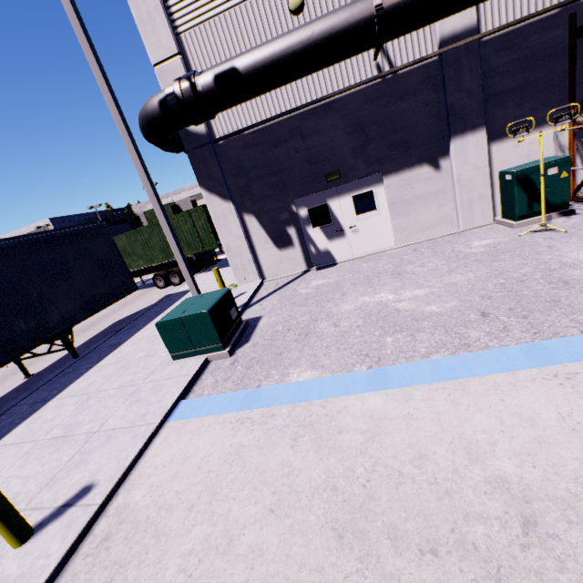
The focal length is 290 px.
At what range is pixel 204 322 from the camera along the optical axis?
6094 millimetres

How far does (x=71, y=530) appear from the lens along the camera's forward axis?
3.25 m

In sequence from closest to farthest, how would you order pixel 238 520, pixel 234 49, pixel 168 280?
pixel 238 520, pixel 234 49, pixel 168 280

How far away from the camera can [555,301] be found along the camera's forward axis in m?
4.65

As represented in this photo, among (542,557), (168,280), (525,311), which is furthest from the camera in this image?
(168,280)

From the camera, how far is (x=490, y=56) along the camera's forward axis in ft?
26.1

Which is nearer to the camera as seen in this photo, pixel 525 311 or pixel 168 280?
pixel 525 311

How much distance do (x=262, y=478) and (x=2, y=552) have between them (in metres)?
3.03

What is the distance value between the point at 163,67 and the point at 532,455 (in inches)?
478

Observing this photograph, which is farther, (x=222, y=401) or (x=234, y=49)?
(x=234, y=49)

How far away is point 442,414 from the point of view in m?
3.31

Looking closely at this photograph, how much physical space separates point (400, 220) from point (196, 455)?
29.4 ft

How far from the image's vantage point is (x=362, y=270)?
8992 millimetres

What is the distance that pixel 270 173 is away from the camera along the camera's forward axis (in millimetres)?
9844

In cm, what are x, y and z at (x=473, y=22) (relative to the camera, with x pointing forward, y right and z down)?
(760, 474, -702)

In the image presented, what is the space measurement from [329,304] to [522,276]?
13.0 feet

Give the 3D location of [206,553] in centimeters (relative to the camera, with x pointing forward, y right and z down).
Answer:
(269, -79, 242)

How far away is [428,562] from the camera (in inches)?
85.2

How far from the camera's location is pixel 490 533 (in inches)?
87.0

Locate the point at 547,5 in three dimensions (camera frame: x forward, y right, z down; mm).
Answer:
(7441, 6546, -7290)

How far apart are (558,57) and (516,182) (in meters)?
3.43

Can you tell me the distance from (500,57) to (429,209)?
420 centimetres

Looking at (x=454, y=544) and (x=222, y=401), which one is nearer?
(x=454, y=544)
